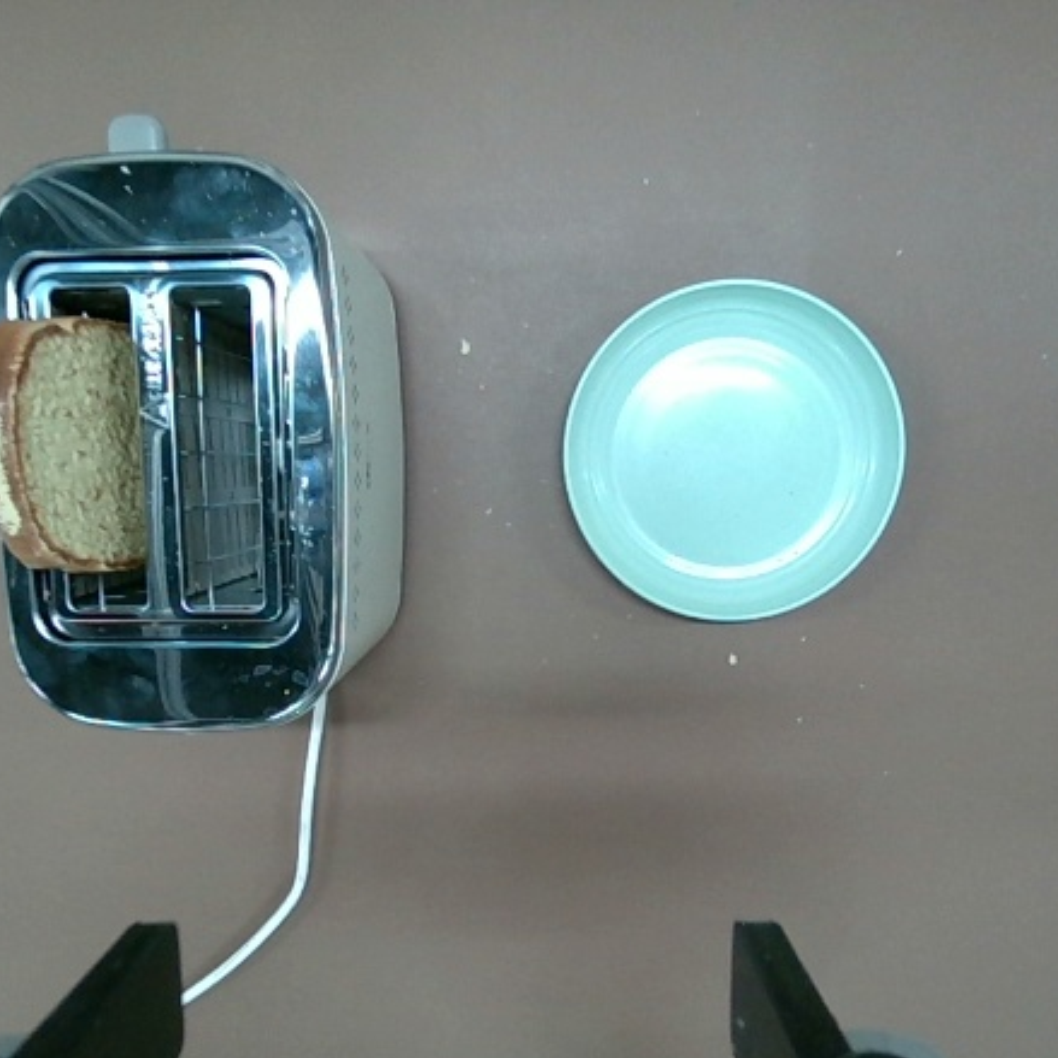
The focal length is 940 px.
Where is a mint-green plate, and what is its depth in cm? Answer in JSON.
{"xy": [733, 432], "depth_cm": 56.1}
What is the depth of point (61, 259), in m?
0.39
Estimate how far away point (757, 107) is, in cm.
54.3
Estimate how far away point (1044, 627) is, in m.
0.58
